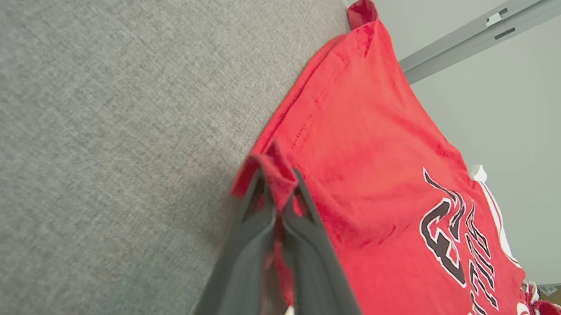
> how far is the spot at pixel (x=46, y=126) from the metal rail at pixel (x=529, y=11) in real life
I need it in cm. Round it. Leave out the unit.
71
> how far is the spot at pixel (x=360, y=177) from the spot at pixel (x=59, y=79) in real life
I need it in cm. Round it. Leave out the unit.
15
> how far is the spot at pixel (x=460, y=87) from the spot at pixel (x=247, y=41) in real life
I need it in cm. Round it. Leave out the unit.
64
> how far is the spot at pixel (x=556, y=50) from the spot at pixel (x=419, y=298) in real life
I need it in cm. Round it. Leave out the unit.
62
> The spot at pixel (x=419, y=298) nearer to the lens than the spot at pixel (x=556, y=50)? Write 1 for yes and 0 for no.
1
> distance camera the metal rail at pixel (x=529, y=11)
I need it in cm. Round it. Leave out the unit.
53
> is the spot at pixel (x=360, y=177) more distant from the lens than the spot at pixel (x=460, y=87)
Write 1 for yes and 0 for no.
0
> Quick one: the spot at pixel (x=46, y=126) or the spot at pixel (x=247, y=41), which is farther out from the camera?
spot at pixel (x=247, y=41)
